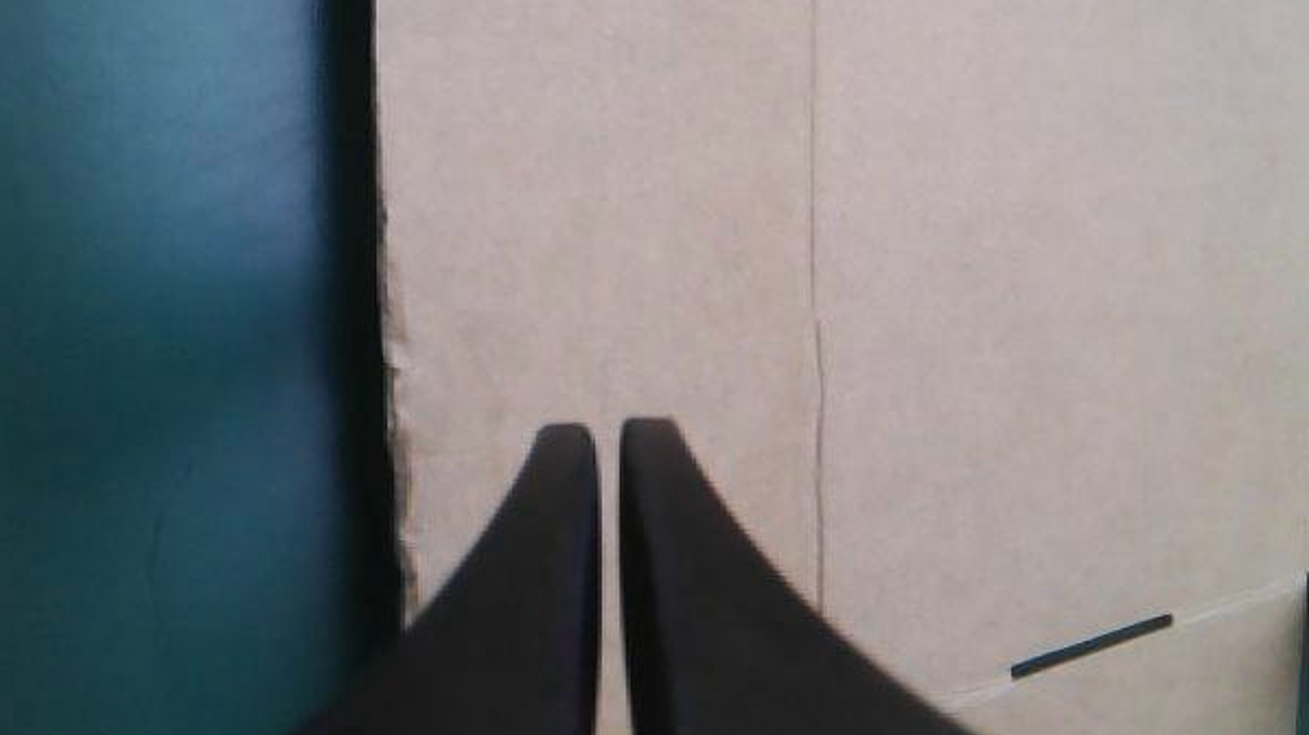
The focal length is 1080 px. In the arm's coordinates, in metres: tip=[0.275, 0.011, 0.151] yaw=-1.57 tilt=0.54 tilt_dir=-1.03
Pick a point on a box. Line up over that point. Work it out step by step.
Box: pixel (826, 143)
Going straight down, the gripper lands at: (402, 362)
Error right in the image ~ 0.097 m
Error up in the image ~ 0.035 m
Image right, in the arm's axes = (cos(yaw), sin(yaw)) = (cos(-1.57), sin(-1.57)) = (0.001, -1.000)
Image up, in the arm's axes = (-sin(yaw), cos(yaw)) = (1.000, 0.001)
Move = error right * image right + error up * image up = 0.097 * (0.001, -1.000) + 0.035 * (1.000, 0.001) = (0.035, -0.097) m
New position = tip + move = (0.275, 0.011) + (0.035, -0.097) = (0.310, -0.086) m
Distance to move = sqrt(0.035**2 + (-0.097)**2) = 0.103 m
Lined up before moving (within 0.02 m)? 0.103 >= 0.02, so no
